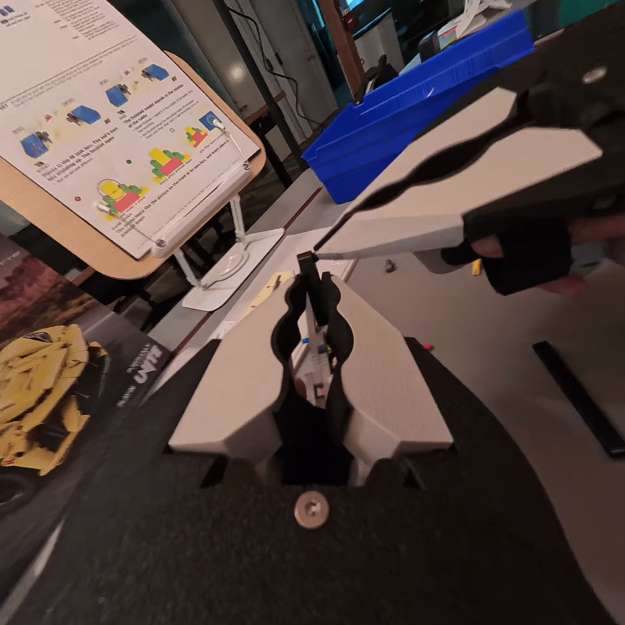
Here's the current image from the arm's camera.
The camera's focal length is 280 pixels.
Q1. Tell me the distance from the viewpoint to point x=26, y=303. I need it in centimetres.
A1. Roughly 32.8 cm from the viewpoint.

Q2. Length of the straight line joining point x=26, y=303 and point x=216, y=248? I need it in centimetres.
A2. Estimated: 257.6 cm.

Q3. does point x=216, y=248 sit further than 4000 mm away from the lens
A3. No.

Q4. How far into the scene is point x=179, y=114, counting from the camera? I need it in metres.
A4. Close to 0.449 m.

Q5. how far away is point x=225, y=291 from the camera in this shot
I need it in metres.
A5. Depth: 0.509 m.

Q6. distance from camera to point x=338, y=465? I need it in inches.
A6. 7.4 in or so.

